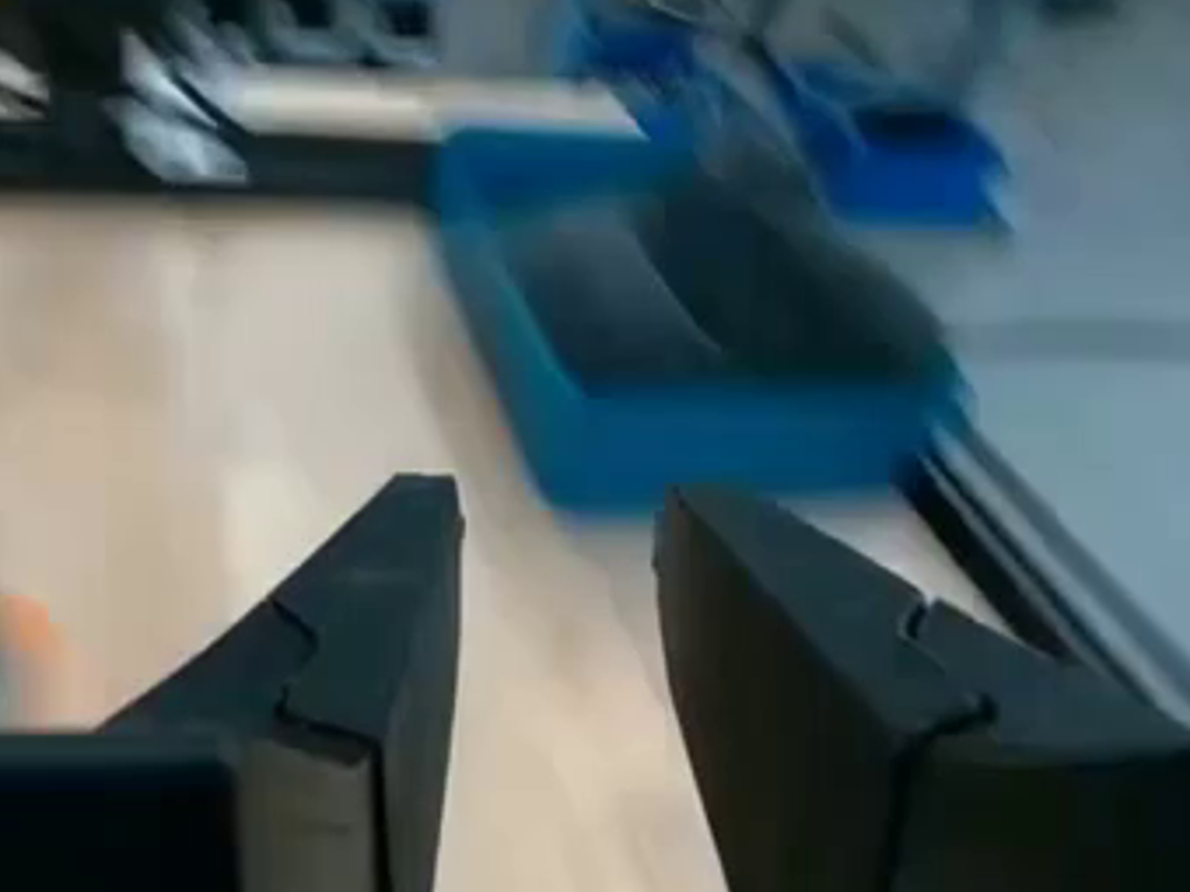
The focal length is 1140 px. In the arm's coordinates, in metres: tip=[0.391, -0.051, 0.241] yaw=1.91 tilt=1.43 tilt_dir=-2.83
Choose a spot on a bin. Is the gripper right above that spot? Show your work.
Bin: at (694, 337)
Going straight down, the gripper lands: below the image
Offset right in the image ≈ 0.126 m
Offset up in the image ≈ 0.353 m
Image right, in the arm's axes = (cos(yaw), sin(yaw)) = (cos(1.91), sin(1.91)) = (-0.333, 0.943)
Image up, in the arm's axes = (-sin(yaw), cos(yaw)) = (-0.943, -0.333)
Move = offset right * image right + offset up * image up = 0.126 * (-0.333, 0.943) + 0.353 * (-0.943, -0.333) = (-0.375, 0.001) m
Goal = tip + move = (0.391, -0.051) + (-0.375, 0.001) = (0.016, -0.050) m
Length of the move = sqrt((-0.375)^2 + 0.001^2) = 0.375 m
Lined up (within 0.02 m)? 0.375 >= 0.02, so no
